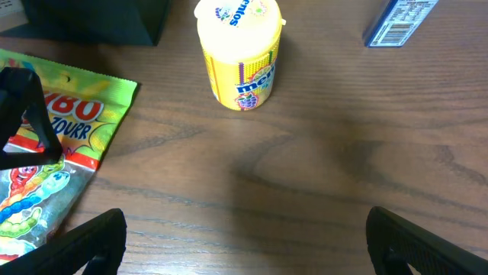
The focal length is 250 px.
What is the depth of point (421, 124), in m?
0.221
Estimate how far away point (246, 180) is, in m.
0.207
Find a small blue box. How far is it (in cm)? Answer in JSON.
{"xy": [400, 19], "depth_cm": 21.8}
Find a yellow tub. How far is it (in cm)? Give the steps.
Location: (240, 53)
Edges: (203, 55), (277, 55)
Apparent size = 277 − 203 = 74 px
True size ≈ 5.0 cm
Distance from the camera = focal length × true size ÷ apparent size = 250 × 5.0 ÷ 74 = 16.9 cm
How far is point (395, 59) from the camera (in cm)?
24.8
